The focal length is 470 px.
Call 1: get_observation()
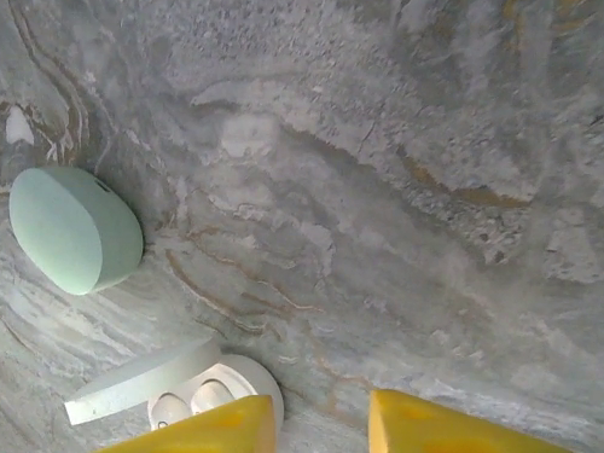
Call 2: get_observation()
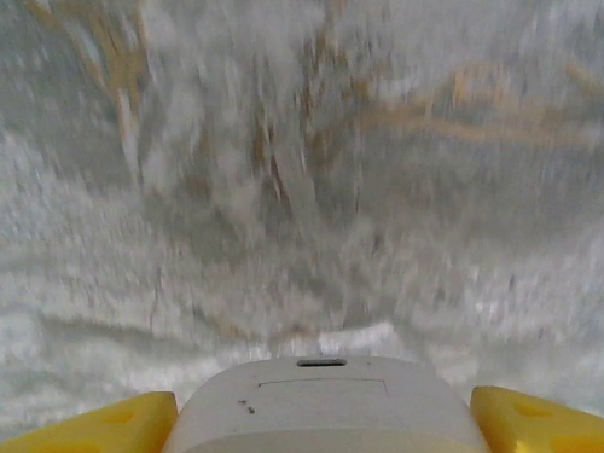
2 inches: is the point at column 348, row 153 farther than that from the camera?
yes

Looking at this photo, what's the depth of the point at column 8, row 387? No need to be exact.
5 inches

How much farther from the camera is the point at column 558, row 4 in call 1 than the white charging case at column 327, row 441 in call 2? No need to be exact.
2 inches

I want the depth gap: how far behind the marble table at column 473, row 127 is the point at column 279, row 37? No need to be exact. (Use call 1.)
1 inch

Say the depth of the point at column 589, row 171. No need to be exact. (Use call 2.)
4 inches

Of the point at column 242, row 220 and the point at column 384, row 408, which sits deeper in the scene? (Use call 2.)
the point at column 242, row 220

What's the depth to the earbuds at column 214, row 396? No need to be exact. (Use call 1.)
7 inches

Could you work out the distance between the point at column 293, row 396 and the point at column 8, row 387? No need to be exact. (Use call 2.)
4 inches

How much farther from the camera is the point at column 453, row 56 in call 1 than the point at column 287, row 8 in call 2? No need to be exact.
1 inch

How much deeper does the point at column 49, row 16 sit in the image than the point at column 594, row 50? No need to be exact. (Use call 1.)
4 inches

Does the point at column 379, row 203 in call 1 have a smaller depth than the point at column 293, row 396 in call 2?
no

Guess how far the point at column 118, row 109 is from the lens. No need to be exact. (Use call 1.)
8 inches

